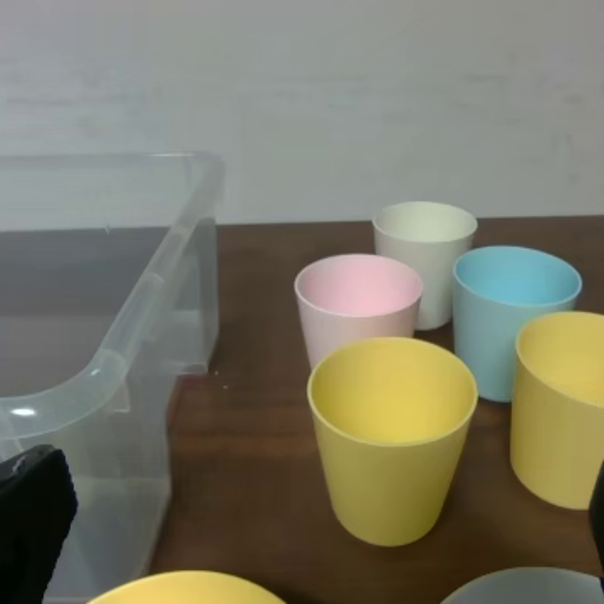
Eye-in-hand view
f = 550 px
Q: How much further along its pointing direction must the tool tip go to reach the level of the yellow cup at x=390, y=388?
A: 16.7 centimeters
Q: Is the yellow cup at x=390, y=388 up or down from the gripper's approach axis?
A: Down
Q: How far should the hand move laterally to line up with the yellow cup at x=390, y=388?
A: Right 3.3 centimeters
